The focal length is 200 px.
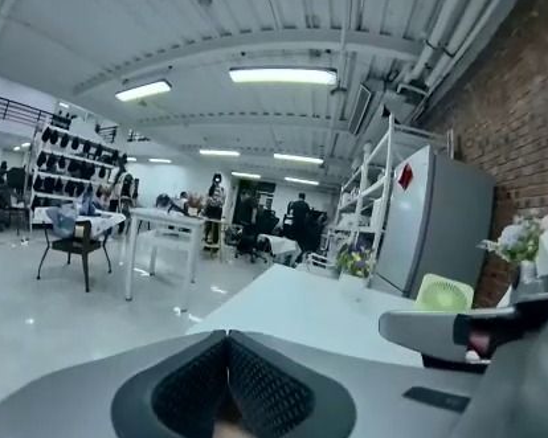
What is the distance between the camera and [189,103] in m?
3.43

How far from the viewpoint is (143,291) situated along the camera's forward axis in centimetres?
152.5

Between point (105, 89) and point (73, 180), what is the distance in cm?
183.4

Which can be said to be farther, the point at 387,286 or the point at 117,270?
the point at 117,270

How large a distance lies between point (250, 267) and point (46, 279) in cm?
281.7

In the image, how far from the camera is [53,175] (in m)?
2.10

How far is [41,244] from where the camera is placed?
1.55 meters

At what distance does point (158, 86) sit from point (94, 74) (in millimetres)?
1533

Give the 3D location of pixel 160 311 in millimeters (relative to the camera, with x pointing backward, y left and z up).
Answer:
(-1329, 879, -751)

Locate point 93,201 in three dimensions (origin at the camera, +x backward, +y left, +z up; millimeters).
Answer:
(-1264, 1506, 175)

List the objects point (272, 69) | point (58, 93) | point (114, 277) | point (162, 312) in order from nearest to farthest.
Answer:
point (162, 312) → point (114, 277) → point (272, 69) → point (58, 93)

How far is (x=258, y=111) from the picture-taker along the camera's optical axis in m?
3.64

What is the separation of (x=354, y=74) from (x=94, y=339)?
11.986ft

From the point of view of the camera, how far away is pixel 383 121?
2.57 meters

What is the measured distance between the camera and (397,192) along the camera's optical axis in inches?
59.48

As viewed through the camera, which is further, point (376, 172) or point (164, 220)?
point (376, 172)

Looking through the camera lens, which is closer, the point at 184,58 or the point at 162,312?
the point at 162,312

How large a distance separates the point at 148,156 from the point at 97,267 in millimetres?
3317

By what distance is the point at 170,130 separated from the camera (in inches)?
163.33

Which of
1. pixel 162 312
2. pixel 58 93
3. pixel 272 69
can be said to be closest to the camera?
pixel 162 312

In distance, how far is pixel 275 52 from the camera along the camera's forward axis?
207.5cm

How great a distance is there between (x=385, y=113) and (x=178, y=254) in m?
3.50

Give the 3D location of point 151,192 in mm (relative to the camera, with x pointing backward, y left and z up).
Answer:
(-4047, 2788, 658)
